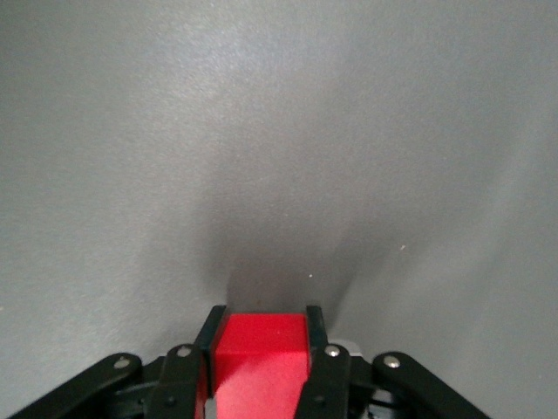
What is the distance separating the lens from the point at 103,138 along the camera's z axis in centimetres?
14.9

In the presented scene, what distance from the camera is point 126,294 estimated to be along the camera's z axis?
15.6cm

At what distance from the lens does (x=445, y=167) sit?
16.5cm

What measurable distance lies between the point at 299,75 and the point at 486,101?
9.3cm

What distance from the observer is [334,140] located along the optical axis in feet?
0.520

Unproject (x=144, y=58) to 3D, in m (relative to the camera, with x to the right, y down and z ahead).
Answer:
(-0.060, -0.067, 0.147)

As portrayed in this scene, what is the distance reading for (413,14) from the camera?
6.16 inches

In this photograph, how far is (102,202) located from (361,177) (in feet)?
0.393

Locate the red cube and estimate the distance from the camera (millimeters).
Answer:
(260, 354), 119 millimeters

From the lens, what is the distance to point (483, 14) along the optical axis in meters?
0.160

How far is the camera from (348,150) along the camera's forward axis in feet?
0.524

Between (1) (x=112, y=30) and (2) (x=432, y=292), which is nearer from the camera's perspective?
(1) (x=112, y=30)

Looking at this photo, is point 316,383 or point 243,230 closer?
point 316,383

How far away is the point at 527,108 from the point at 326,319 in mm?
145

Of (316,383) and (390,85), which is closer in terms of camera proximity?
(316,383)

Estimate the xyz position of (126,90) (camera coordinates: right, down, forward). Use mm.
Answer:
(-68, -53, 148)

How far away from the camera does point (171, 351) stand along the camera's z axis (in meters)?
0.120

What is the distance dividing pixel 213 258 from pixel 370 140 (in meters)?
0.093
